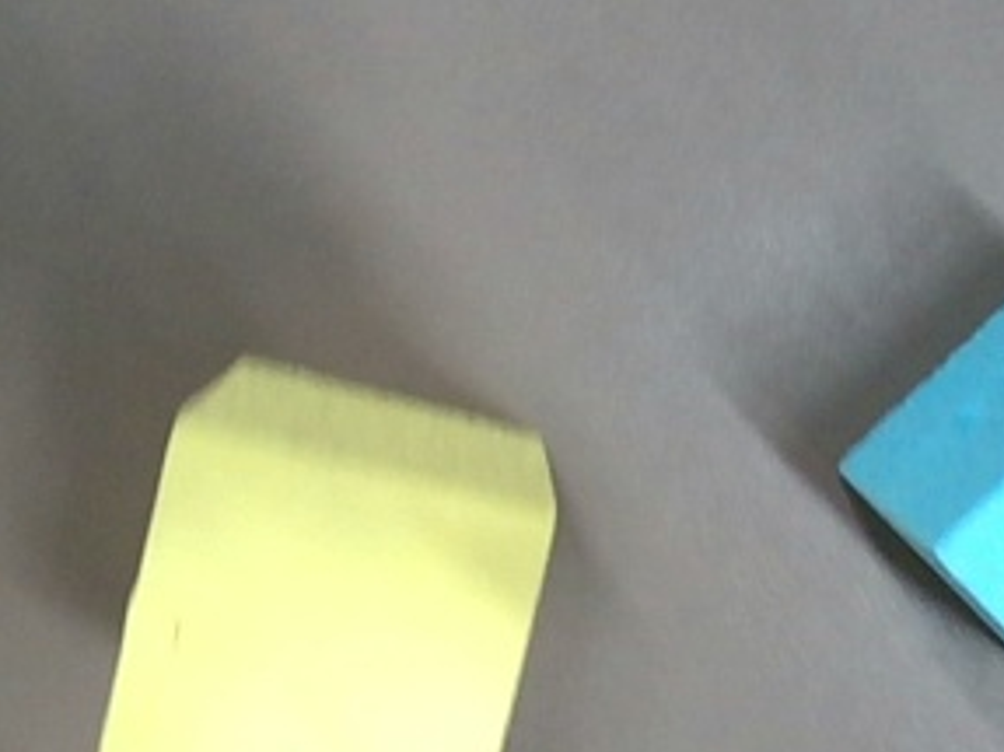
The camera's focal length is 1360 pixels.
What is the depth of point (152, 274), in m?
0.25
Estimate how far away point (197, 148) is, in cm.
25.0
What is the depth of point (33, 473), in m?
0.26
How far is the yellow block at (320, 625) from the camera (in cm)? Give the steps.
True span: about 5.9 cm
Opposite edges: (139, 582), (520, 673)
Span in pixels = sqrt((520 - 139)^2 + (673 - 582)^2) = 392 px
Distance from the camera = focal length * true span / span in pixels = 1360 * 5.9 / 392 = 20.5 cm
